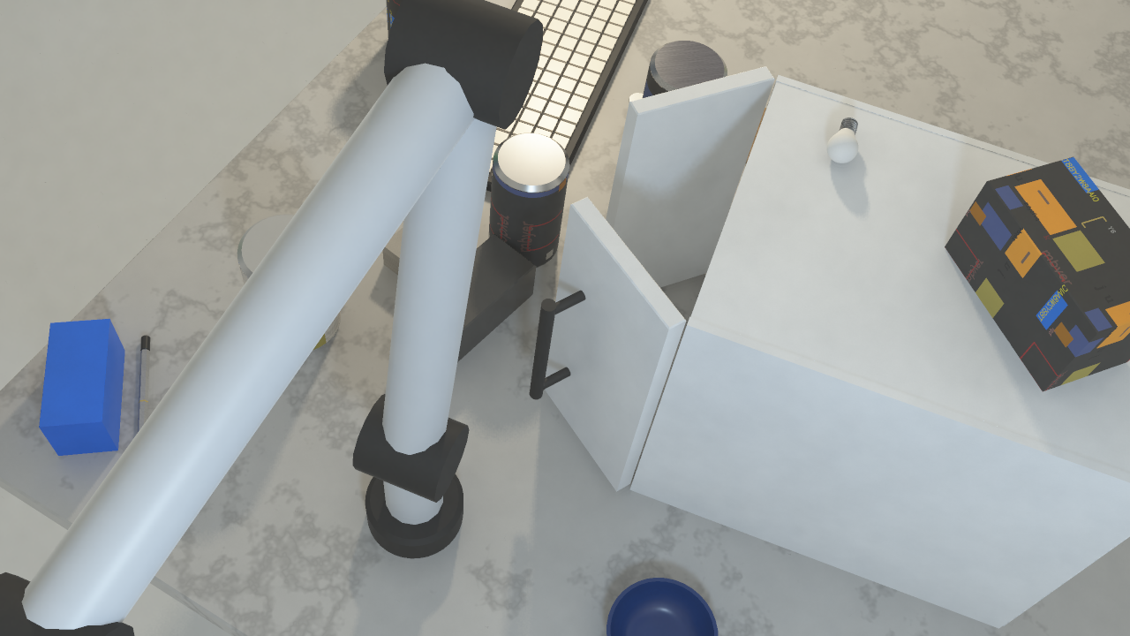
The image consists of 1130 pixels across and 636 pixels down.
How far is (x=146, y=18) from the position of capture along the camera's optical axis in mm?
2105

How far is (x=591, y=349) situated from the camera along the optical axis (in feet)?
2.758

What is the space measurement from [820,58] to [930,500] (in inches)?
23.98

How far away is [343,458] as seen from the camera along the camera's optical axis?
926 millimetres

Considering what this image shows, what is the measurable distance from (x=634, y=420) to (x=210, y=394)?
377 mm

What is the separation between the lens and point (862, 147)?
81.0 cm

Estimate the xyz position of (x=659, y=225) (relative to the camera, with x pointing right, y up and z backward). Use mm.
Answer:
(80, 78, -949)

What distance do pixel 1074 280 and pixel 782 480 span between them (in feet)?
0.851

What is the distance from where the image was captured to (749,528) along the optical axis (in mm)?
913

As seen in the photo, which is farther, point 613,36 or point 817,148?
point 613,36

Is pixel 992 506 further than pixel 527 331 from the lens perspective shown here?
No

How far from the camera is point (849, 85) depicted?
1.210 metres

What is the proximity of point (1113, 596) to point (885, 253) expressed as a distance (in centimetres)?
39.5

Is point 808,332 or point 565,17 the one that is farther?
point 565,17

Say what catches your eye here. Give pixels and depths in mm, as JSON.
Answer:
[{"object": "block", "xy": [83, 387], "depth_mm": 881}, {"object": "box", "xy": [1050, 269], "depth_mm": 673}]

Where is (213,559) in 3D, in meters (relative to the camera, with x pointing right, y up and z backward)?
(-0.274, -0.188, -0.871)

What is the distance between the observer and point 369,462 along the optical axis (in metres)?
0.779

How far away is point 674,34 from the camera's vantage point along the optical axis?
122.7 centimetres
